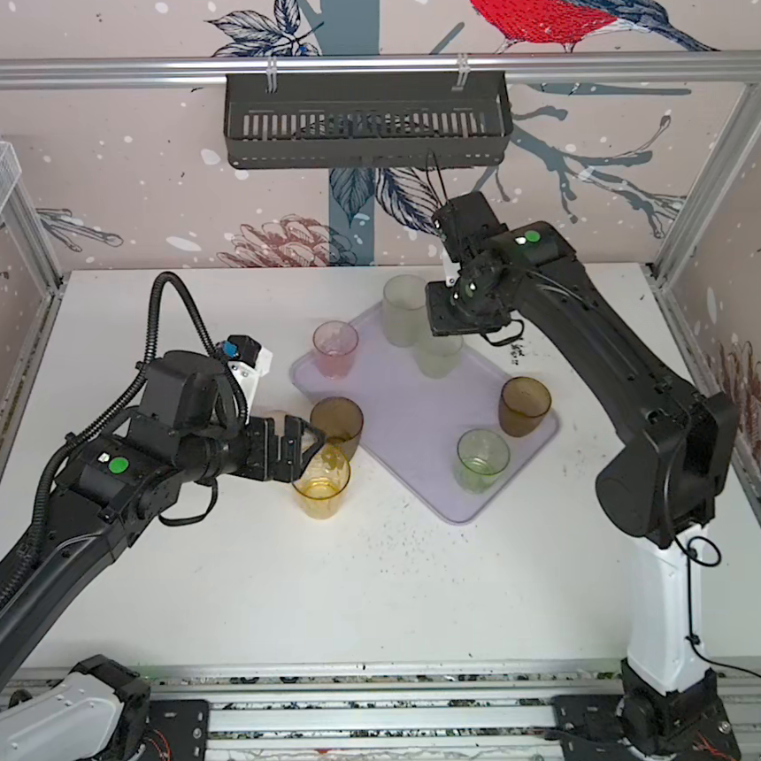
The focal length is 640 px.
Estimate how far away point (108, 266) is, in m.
1.252
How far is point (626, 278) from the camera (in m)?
1.219
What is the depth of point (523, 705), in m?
0.778
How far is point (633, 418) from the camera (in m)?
0.538
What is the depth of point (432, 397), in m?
1.072
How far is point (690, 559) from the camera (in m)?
0.591
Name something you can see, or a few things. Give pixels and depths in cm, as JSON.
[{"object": "rose pink glass", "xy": [334, 342], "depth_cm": 108.2}, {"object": "bright green glass", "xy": [481, 458], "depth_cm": 96.3}, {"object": "brown textured glass", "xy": [525, 401], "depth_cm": 99.6}, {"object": "lilac plastic tray", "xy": [412, 413], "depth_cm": 100.5}]
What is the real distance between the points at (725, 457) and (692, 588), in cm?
13.9
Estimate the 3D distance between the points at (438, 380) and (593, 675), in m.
0.458
